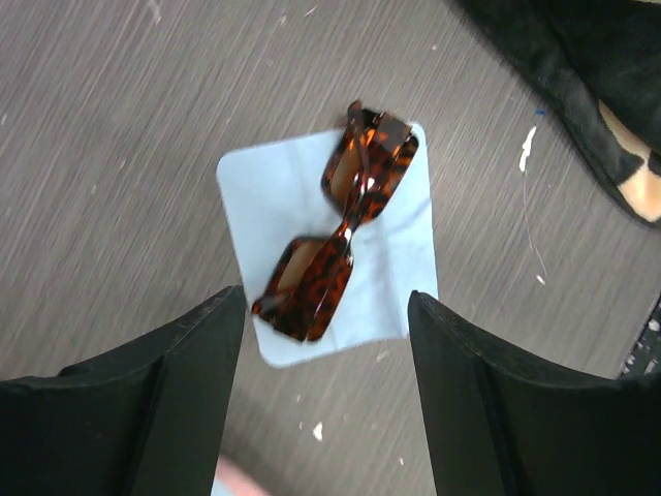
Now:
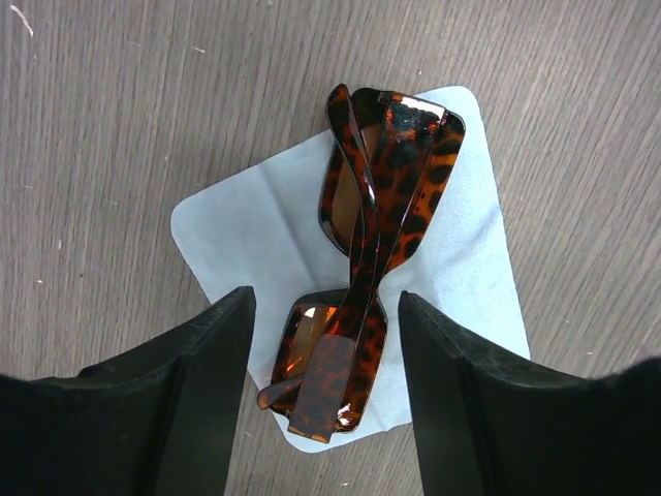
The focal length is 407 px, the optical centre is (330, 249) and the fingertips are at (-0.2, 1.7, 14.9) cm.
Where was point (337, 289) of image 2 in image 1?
[323, 235]
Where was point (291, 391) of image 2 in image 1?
[278, 304]
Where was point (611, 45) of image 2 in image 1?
[493, 123]
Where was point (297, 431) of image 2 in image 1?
[282, 329]
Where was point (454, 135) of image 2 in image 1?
[412, 147]
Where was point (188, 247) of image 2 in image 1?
[225, 185]
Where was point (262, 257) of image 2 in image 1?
[277, 203]
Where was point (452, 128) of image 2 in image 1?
[412, 142]
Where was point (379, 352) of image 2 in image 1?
[344, 286]
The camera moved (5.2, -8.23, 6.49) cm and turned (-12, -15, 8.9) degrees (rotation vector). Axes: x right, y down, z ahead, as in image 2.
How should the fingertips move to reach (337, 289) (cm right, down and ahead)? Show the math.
Same point in image 1: (323, 235)
Lens distortion: small
Without the rotation = (323, 235) rotated by (12, 15, -8.9) degrees = (424, 139)
Shift in y = 139 - 289 = -150 px
Pixels from centre = 139 - 249 = -110 px
Depth = (focal length * move down - pixels from centre * move ahead) / shift = (407 * (-8.23) - (-110) * 6.49) / (-150) = (-3349.61 - (-713.9)) / (-150) = -2635.71 / (-150) = 17.6 cm
Right of the camera = (x - centre x) * depth / focal length = (337 - 330) * 17.6 / 407 = 0.3 cm
Down from the camera = (y - centre y) * depth / focal length = (289 - 249) * 17.6 / 407 = 1.7 cm
From the fingertips = (right, down, depth) - fingertips = (0.3, 1.7, 17.6) - (-0.2, 1.7, 14.9) = (0.5, 0.0, 2.7) cm
If I closed now, would that point be between the fingertips? no
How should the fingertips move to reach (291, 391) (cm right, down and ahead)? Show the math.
Same point in image 1: (278, 304)
Lens distortion: small
Without the rotation = (278, 304) rotated by (12, 15, -8.9) degrees = (388, 217)
Shift in y = 217 - 391 = -174 px
Pixels from centre = 217 - 249 = -32 px
Depth = (focal length * move down - pixels from centre * move ahead) / shift = (407 * (-8.23) - (-32) * 6.49) / (-174) = (-3349.61 - (-207.68)) / (-174) = -3141.93 / (-174) = 18.1 cm
Right of the camera = (x - centre x) * depth / focal length = (291 - 330) * 18.1 / 407 = -1.7 cm
Down from the camera = (y - centre y) * depth / focal length = (391 - 249) * 18.1 / 407 = 6.3 cm
From the fingertips = (right, down, depth) - fingertips = (-1.7, 6.3, 18.1) - (-0.2, 1.7, 14.9) = (-1.5, 4.6, 3.2) cm
If I closed now, would that point be between the fingertips? no
